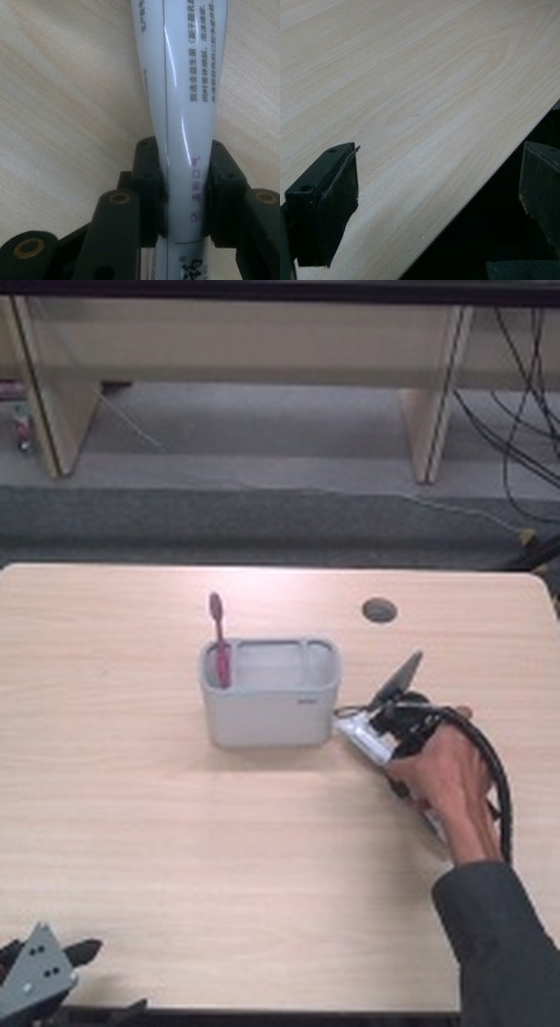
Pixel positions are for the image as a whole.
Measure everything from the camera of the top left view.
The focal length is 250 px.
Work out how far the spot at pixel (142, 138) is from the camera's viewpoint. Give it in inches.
Roughly 4.4 in from the viewpoint.
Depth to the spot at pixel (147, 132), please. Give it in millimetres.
112 mm, roughly.
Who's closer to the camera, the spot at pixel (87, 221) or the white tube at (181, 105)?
The white tube at (181, 105), it seems.
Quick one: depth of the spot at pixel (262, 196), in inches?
About 2.7 in from the camera.
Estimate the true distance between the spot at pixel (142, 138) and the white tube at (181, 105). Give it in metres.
The distance is about 0.041 m.
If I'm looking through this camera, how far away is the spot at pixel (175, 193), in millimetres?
I'd estimate 79 mm.
